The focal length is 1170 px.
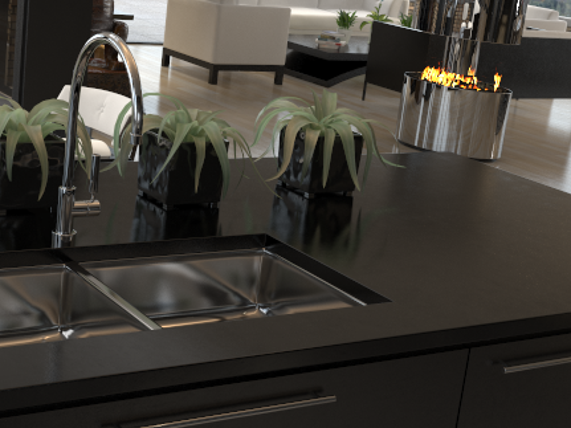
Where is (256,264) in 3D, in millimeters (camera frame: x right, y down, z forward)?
(-62, 106, 2460)

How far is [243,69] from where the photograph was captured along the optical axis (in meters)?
11.1

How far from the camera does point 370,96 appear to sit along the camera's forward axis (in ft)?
37.3

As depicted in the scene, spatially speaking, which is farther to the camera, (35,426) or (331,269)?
(331,269)

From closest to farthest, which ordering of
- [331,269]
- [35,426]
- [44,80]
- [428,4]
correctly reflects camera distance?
[35,426] → [331,269] → [44,80] → [428,4]

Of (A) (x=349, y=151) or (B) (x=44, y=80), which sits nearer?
(A) (x=349, y=151)

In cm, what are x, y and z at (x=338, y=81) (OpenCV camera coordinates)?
(52, -131, 1160)

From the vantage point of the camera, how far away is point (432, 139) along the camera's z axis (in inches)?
351

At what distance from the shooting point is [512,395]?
2.16 meters

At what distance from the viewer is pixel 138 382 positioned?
1.68 metres

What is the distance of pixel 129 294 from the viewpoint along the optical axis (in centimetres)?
230

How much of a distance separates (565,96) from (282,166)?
30.2 ft

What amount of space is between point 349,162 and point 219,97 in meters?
7.66

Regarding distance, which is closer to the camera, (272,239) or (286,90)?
(272,239)

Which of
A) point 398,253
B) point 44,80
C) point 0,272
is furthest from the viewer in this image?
point 44,80

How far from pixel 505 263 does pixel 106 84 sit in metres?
6.96

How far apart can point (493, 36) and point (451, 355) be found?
6841mm

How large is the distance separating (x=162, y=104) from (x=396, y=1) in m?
5.10

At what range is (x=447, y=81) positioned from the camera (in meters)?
8.87

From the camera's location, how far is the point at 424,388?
2026 millimetres

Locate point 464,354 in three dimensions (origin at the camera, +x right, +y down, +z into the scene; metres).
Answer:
(0.31, 0.24, 2.06)

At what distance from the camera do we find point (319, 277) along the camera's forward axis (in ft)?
7.55

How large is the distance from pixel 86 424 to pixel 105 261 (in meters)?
0.64
